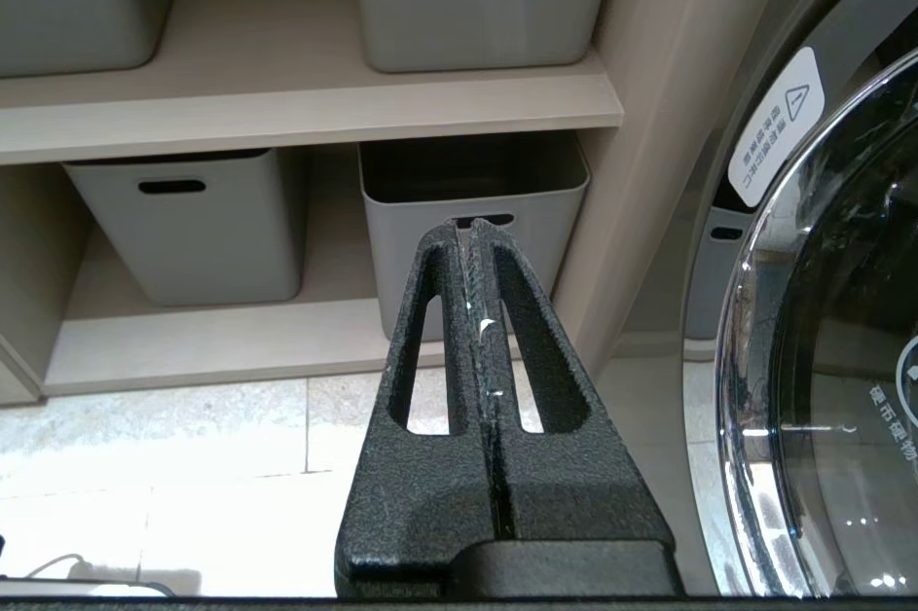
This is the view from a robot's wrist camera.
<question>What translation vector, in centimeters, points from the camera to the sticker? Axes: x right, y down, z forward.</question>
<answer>[20.5, -8.2, 34.3]</answer>
